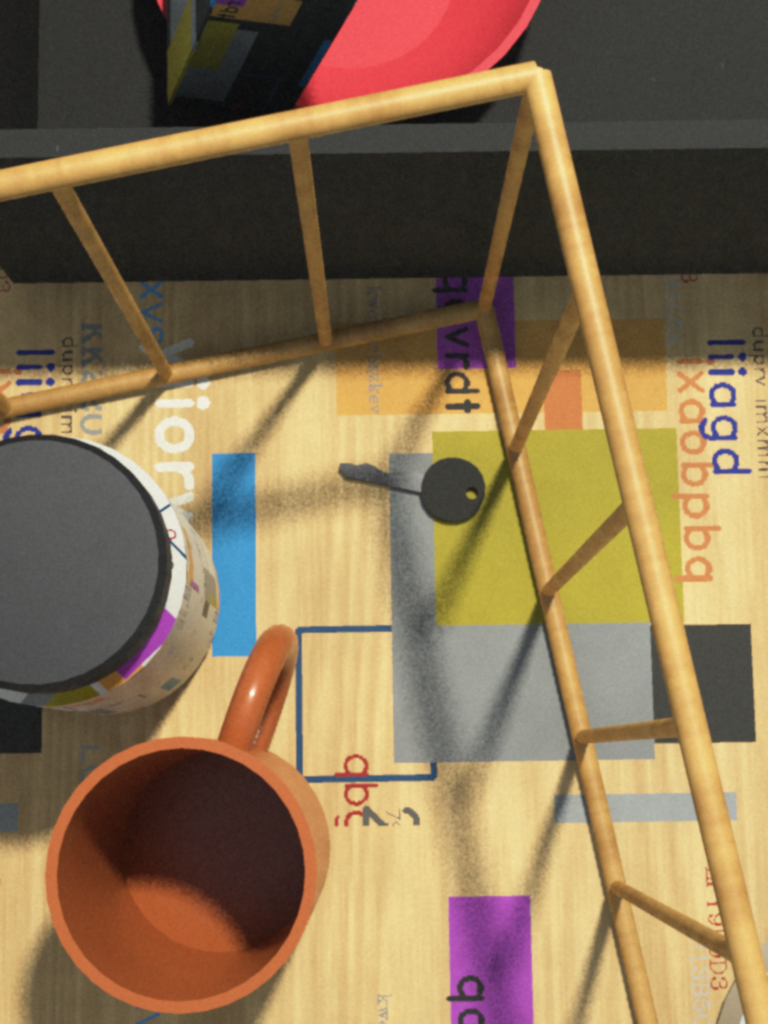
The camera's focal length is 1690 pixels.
Measured from the camera, the key near column 432, row 485 is 56 cm away.
Along the camera's viewing axis, the mug near column 193, row 855 is 54 cm out.
Relative to the camera, the surface at column 72, row 714 sits at a depth of 55 cm.
The depth at the surface at column 122, row 799 is 51 cm.
The surface at column 186, row 90 is at a depth of 51 cm.
Looking through the camera, the surface at column 670, row 115 is about 58 cm away.
The depth at the surface at column 374, row 236 is 52 cm.
The surface at column 167, row 505 sits 46 cm from the camera.
